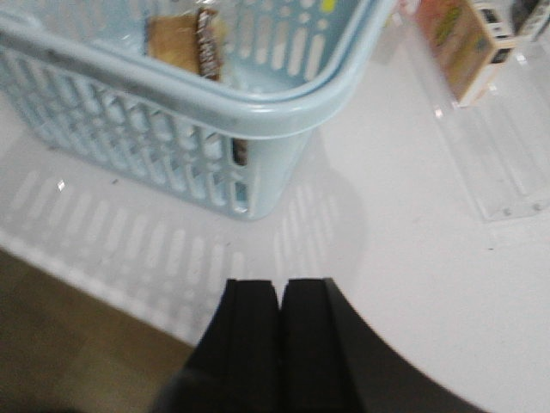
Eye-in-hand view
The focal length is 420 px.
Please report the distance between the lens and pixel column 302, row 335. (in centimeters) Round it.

9

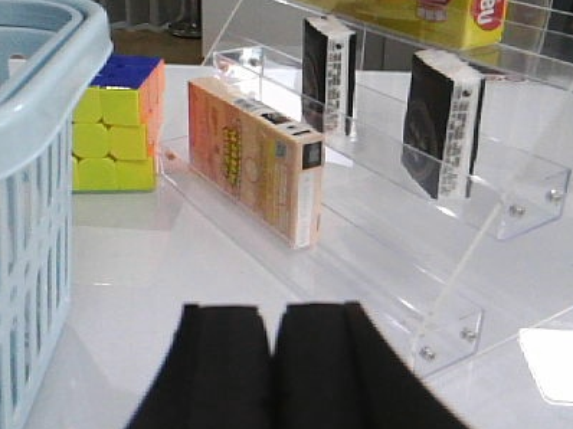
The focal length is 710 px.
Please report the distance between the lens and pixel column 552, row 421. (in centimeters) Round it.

37

